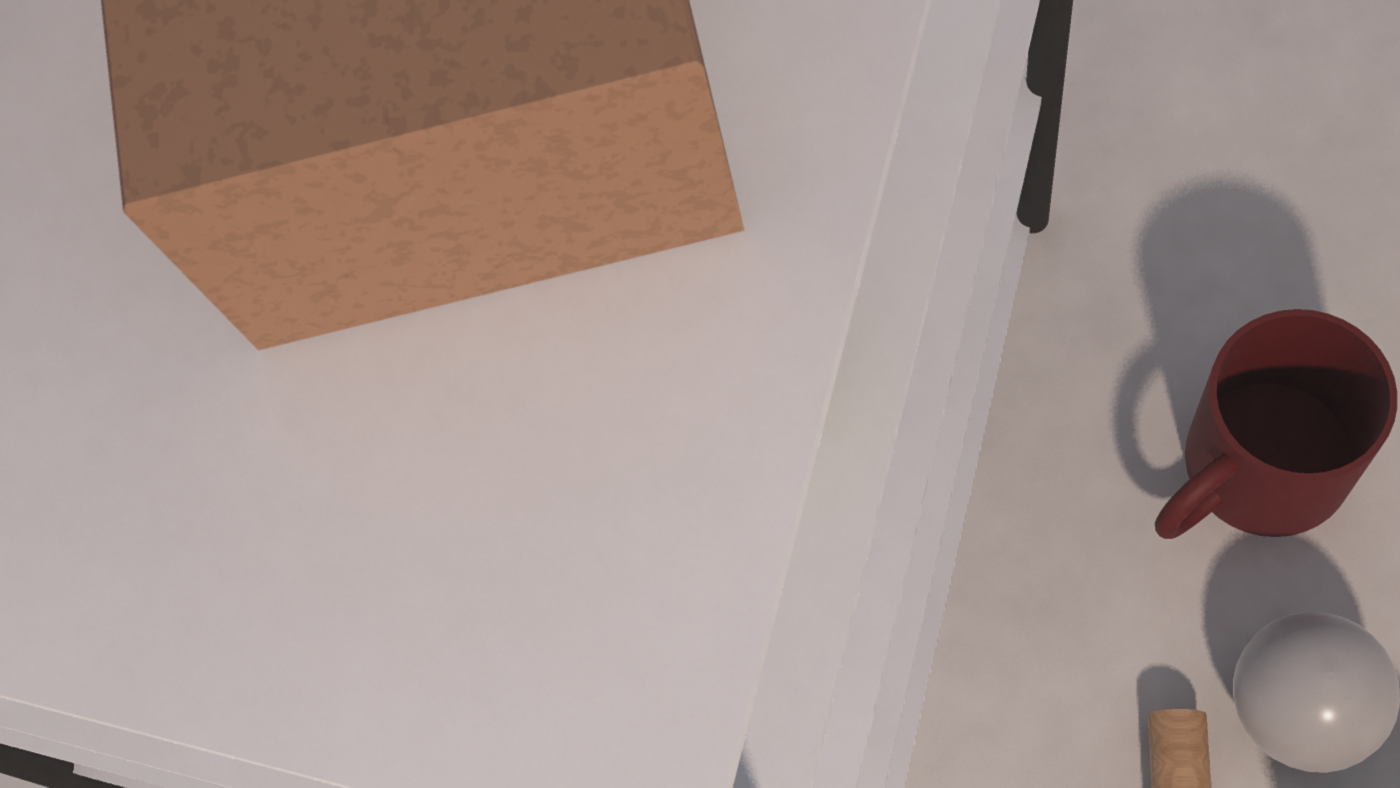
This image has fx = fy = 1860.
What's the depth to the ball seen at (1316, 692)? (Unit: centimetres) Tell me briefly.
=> About 75.0 centimetres from the camera.
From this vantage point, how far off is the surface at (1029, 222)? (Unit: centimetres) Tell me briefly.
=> Somewhere near 89.3 centimetres.
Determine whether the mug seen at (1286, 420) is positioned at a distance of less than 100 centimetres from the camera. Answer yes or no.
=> Yes
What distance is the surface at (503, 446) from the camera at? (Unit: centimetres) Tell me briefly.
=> 33.4 centimetres or so.
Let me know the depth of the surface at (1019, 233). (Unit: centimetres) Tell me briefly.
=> 89.7 centimetres or so.
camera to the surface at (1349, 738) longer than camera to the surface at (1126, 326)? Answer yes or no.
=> No
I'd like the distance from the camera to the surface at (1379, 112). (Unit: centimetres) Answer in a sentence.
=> That's 90.2 centimetres.
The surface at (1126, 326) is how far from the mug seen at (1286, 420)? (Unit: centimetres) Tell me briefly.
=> Around 8.5 centimetres, point to point.
